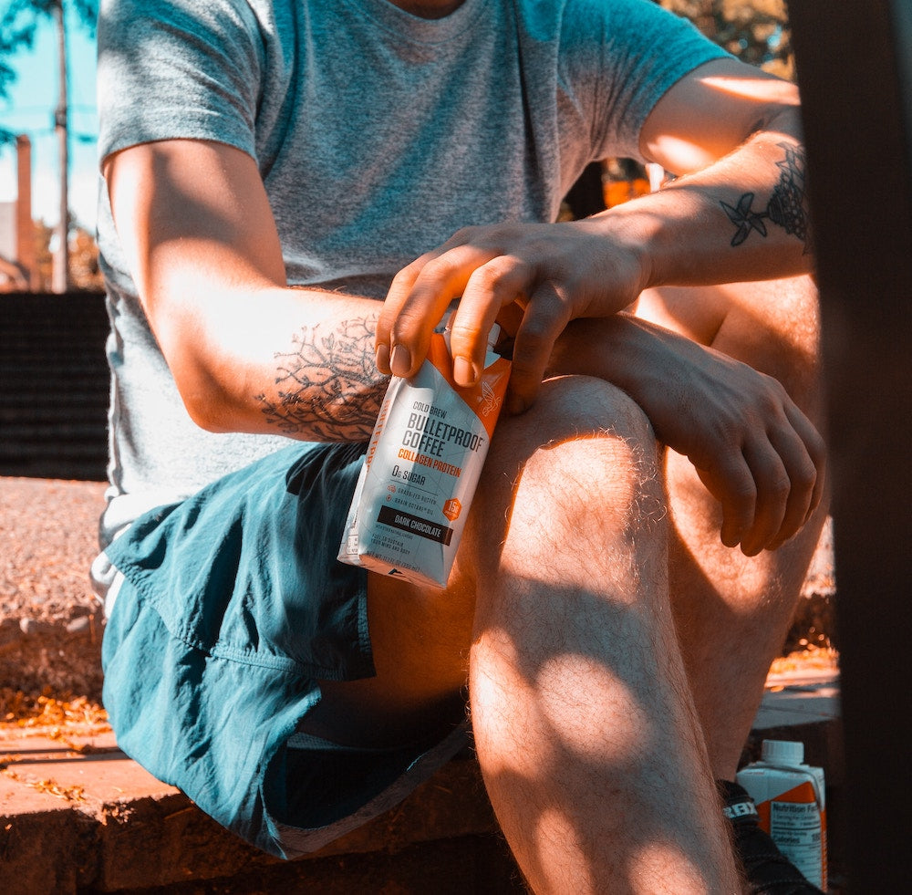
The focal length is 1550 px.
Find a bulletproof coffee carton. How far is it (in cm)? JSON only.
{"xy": [424, 468], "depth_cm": 86.7}
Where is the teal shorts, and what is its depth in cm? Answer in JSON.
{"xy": [252, 651], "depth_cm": 102.6}
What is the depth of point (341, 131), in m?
1.27
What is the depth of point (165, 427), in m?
1.21
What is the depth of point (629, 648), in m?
0.84
